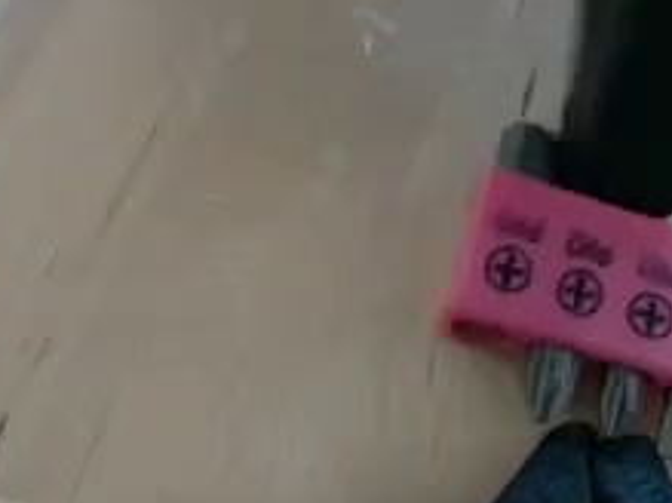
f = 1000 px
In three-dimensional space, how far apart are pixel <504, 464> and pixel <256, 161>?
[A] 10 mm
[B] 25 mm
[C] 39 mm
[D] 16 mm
C
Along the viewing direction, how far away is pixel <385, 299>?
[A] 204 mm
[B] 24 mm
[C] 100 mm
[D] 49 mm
C
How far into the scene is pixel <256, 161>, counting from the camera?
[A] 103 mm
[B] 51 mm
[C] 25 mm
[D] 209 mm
A
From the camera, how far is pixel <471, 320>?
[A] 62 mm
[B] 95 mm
B
